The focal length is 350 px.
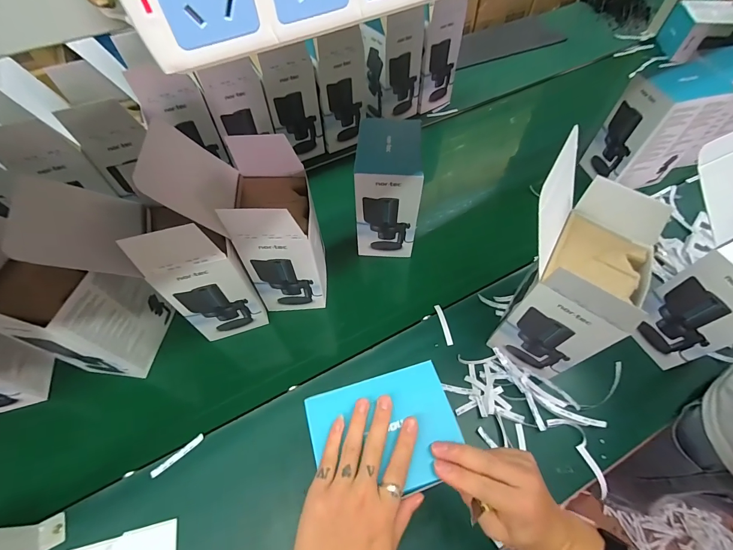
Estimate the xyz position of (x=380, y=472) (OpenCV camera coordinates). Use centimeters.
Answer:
(1.3, 18.5, 32.5)

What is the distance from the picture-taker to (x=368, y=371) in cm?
65.3

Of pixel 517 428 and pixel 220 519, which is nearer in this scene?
pixel 220 519

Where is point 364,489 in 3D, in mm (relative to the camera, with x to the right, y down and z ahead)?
(-2, 189, 306)

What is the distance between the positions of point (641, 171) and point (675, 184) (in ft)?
0.290

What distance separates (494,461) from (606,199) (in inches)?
14.32

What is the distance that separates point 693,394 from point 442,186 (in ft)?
5.461

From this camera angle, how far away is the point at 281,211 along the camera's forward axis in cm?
44.8

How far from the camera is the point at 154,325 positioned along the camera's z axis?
638 millimetres

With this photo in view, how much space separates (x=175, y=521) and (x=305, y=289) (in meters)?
0.398

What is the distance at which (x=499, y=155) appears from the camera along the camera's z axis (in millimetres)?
1942

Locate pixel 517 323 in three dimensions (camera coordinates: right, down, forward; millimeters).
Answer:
(235, 76, 538)

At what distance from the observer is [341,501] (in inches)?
11.71

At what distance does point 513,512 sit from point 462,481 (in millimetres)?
49

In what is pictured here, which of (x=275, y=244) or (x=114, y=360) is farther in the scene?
(x=114, y=360)

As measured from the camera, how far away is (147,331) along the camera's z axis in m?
0.623

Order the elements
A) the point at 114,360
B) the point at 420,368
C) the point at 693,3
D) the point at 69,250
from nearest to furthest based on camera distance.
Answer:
the point at 420,368 → the point at 69,250 → the point at 114,360 → the point at 693,3

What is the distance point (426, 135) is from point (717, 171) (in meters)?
0.748

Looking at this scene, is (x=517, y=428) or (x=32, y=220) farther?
(x=517, y=428)

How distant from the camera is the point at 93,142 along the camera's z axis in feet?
1.978

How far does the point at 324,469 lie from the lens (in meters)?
0.321

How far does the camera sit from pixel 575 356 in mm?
502

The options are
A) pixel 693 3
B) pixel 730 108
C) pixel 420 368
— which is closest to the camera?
pixel 420 368
